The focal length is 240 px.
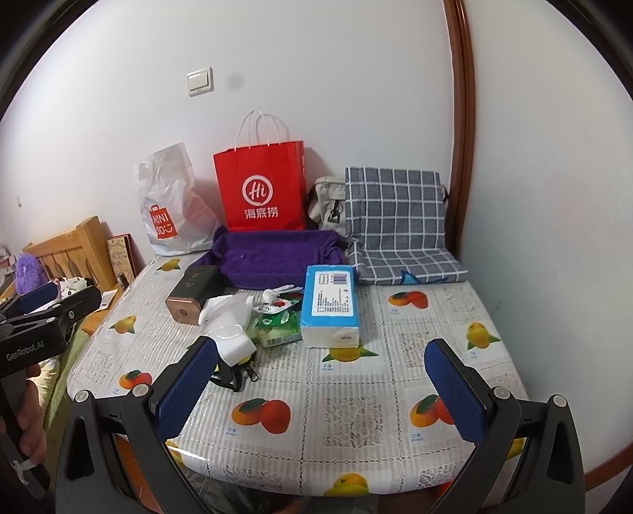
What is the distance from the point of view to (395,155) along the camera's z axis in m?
0.665

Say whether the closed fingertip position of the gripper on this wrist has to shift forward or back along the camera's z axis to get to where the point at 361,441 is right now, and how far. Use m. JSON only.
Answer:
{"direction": "forward", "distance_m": 0.120}

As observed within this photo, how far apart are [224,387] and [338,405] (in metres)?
0.174

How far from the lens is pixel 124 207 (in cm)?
74.5

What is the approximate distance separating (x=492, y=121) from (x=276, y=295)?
2.314 ft

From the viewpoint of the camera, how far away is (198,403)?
29.2 cm

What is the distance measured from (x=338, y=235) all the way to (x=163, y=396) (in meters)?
0.599

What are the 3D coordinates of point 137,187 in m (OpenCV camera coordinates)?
(-0.518, -0.231, 0.516)

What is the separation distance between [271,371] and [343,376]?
109 mm

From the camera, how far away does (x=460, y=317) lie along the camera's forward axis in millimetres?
417

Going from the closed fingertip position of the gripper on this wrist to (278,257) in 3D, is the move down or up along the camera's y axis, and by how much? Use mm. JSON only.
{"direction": "up", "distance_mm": 66}

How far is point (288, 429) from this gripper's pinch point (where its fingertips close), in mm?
227

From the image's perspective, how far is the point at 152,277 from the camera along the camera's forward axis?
570 millimetres

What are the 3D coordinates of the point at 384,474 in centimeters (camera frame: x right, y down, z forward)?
(7.6, 24.7, 20.8)

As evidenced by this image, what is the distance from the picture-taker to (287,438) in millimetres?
257

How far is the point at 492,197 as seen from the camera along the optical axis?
20.81 inches

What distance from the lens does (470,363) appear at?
328 mm

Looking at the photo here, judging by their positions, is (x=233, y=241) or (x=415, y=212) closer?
(x=415, y=212)

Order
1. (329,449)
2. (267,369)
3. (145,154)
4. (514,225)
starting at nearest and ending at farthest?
(329,449)
(267,369)
(514,225)
(145,154)

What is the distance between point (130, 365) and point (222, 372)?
0.716ft

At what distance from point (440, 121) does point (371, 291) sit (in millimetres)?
578

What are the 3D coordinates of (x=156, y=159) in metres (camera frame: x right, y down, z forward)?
(-0.415, -0.276, 0.464)

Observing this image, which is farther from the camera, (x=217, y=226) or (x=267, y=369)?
(x=217, y=226)

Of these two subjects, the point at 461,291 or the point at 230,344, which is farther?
the point at 461,291

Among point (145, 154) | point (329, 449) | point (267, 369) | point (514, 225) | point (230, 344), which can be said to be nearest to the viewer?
point (329, 449)

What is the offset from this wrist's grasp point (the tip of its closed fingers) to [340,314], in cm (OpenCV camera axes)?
(2.9, 3.4, 24.0)

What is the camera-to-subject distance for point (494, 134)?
456mm
